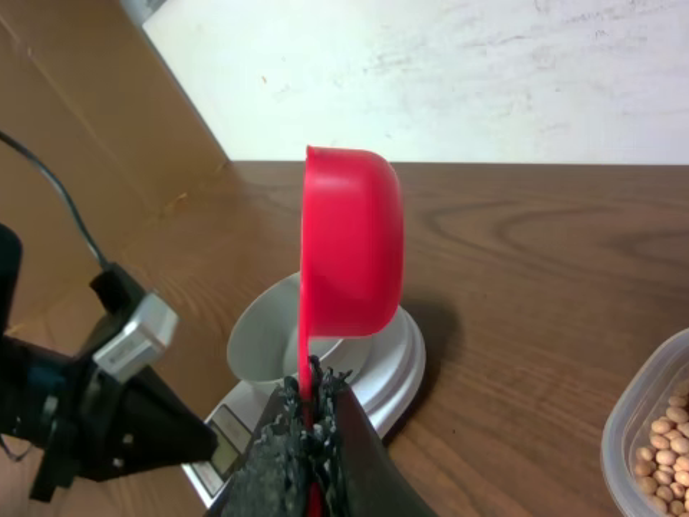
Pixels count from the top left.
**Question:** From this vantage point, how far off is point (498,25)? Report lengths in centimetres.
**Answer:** Point (498,25) sits about 44.7cm away.

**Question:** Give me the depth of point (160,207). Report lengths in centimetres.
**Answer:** Approximately 105.0cm.

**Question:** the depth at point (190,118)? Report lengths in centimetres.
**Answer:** Point (190,118) sits about 105.1cm away.

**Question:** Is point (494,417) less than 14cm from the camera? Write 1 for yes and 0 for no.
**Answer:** 0

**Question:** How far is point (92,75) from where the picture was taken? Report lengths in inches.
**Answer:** Somewhere near 35.8in.

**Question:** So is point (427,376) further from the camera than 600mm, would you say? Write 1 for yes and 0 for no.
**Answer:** 0

